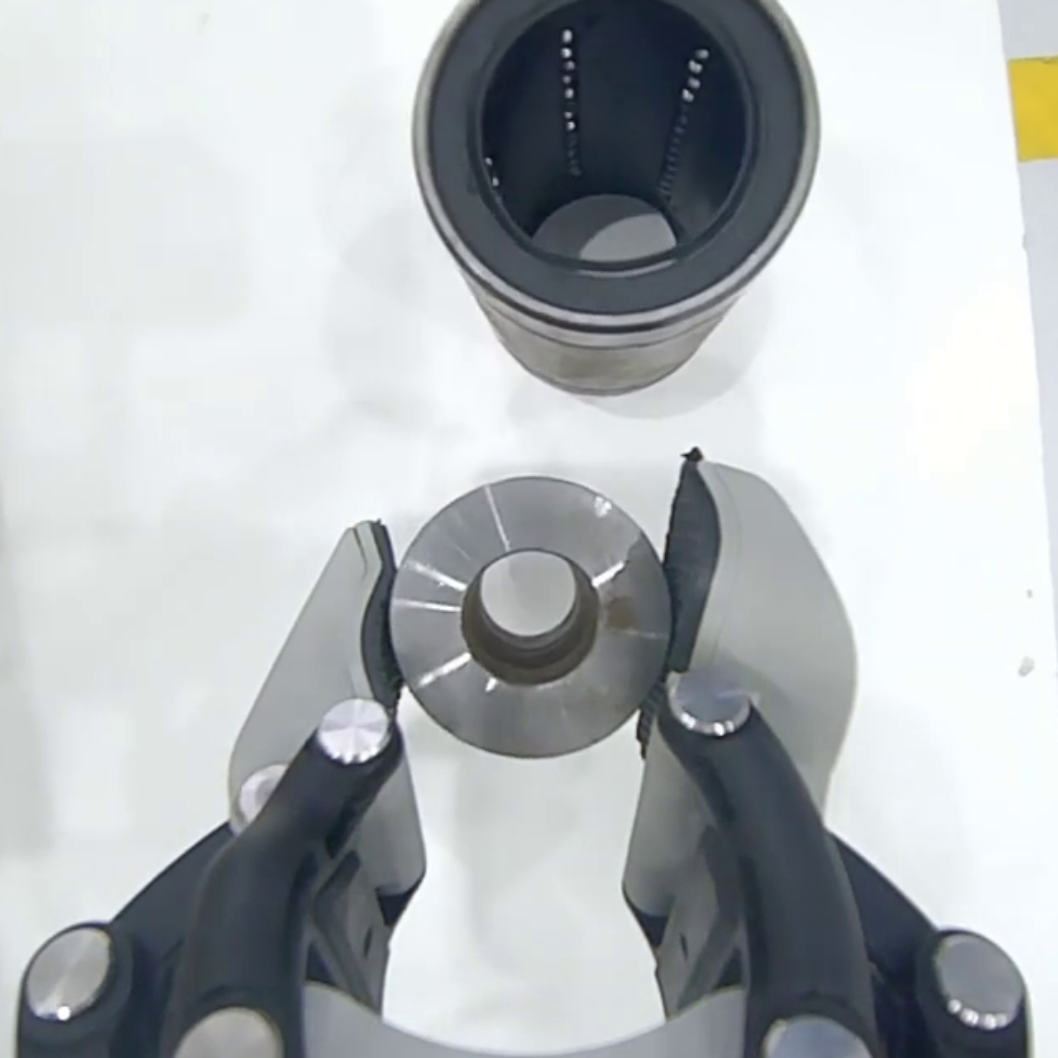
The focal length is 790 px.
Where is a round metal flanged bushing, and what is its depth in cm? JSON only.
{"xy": [619, 108], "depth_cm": 12.7}
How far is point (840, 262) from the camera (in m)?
0.16
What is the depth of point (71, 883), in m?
0.18
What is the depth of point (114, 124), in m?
0.17
